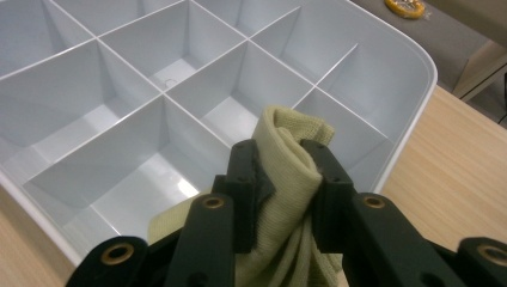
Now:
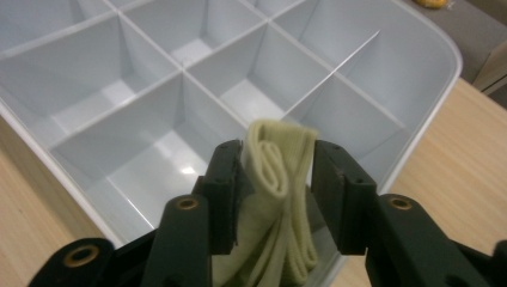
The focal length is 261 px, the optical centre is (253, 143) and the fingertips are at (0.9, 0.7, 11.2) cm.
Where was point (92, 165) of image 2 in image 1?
[75, 194]
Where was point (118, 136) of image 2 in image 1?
[102, 162]
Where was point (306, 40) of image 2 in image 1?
[288, 55]
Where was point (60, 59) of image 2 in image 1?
[39, 88]
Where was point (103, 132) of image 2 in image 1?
[84, 160]
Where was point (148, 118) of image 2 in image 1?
[132, 143]
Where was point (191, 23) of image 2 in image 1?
[172, 45]
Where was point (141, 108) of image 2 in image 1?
[126, 131]
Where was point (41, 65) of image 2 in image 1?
[19, 94]
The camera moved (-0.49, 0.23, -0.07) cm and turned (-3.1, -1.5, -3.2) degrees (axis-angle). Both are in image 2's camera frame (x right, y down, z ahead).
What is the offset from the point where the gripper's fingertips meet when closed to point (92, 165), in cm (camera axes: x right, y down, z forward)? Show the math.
Match in image 1: (75, 194)
Lens distortion: small
Corrected for the turn = (75, 194) rotated by (3.1, 1.5, 3.2) degrees = (84, 169)
Disparity in x = 84 − 92 = -8 px, too small to triangulate
Depth ≈ 14.9 cm
Right of the camera = (x − centre x) × depth / focal length = (92 − 253) × 14.9 / 261 = -9.2 cm
Down from the camera = (y − centre y) × depth / focal length = (165 − 143) × 14.9 / 261 = 1.3 cm
From the fingertips = (right, down, depth) − fingertips = (-9.2, 1.3, 14.9) − (0.9, 0.7, 11.2) = (-10.1, 0.6, 3.7) cm
If I closed now, would that point be between the fingertips? no
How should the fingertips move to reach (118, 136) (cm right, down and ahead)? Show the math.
Match in image 1: (102, 162)
Lens distortion: small
Corrected for the turn = (102, 162) rotated by (3.1, 1.5, 3.2) degrees = (111, 140)
Disparity in x = 111 − 118 = -7 px, too small to triangulate
Depth ≈ 14.9 cm
Right of the camera = (x − centre x) × depth / focal length = (118 − 253) × 14.9 / 261 = -7.7 cm
Down from the camera = (y − centre y) × depth / focal length = (136 − 143) × 14.9 / 261 = -0.4 cm
From the fingertips = (right, down, depth) − fingertips = (-7.7, -0.4, 14.9) − (0.9, 0.7, 11.2) = (-8.6, -1.1, 3.7) cm
If I closed now, would that point be between the fingertips? no
